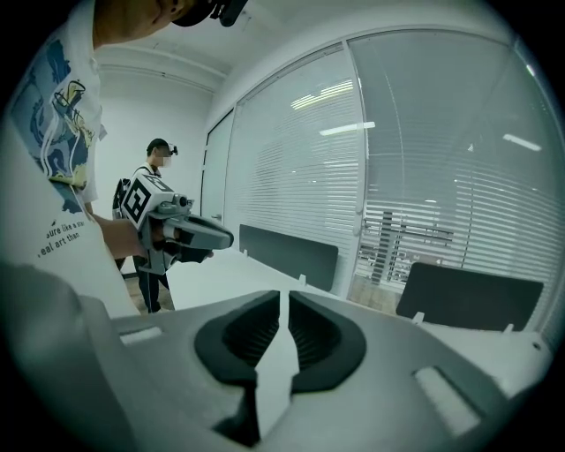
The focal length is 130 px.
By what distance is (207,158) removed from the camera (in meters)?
1.73

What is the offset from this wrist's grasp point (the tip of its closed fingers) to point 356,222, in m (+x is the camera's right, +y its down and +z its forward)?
(0.325, -0.061, 0.433)

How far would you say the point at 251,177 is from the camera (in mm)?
1010

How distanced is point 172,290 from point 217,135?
189.3 cm

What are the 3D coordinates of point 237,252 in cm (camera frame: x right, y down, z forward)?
(-40.1, 24.5, 111.3)

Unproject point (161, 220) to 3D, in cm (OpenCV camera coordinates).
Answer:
(-17.8, -0.5, 15.7)

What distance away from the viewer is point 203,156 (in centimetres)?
186.7

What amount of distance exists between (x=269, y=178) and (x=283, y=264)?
1.865 feet

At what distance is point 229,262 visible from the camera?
896 millimetres

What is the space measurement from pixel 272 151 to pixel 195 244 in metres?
0.87

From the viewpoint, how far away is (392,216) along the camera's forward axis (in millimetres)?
453

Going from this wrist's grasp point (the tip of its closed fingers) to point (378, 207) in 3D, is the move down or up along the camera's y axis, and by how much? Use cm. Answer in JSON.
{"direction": "up", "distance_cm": 12.4}

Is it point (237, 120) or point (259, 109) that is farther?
point (237, 120)

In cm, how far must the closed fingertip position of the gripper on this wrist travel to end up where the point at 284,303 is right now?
51.9

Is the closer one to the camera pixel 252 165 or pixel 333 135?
pixel 333 135

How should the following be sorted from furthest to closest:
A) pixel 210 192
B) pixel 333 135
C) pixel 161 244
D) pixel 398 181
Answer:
pixel 210 192
pixel 333 135
pixel 398 181
pixel 161 244

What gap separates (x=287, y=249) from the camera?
0.77 meters

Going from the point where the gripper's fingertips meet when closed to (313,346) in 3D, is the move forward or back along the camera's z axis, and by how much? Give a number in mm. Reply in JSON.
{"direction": "back", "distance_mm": 37}

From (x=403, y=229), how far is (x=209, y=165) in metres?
2.12

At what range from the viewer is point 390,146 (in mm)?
433

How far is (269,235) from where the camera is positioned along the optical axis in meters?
0.85

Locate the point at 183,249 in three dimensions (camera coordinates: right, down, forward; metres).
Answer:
(-0.183, 0.047, 0.209)

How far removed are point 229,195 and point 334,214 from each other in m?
1.03

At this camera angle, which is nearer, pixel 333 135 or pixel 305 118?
pixel 333 135

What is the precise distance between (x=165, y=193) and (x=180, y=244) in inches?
3.29

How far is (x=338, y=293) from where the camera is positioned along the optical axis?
1.931 feet

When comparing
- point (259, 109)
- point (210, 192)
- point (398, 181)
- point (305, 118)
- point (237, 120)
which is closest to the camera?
point (398, 181)
